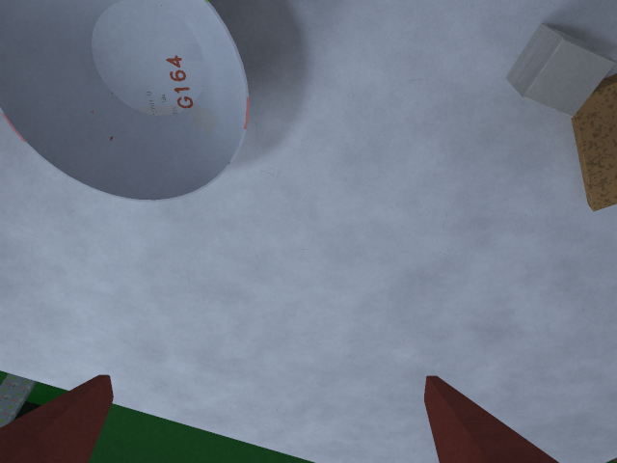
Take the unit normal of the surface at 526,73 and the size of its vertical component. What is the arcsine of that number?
0 degrees
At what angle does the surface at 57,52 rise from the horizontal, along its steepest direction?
52 degrees
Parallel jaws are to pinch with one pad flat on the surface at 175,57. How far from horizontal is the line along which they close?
90 degrees
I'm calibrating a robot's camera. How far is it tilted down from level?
52 degrees
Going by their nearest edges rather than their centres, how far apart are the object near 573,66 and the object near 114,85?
160 millimetres
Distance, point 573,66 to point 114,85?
288 millimetres
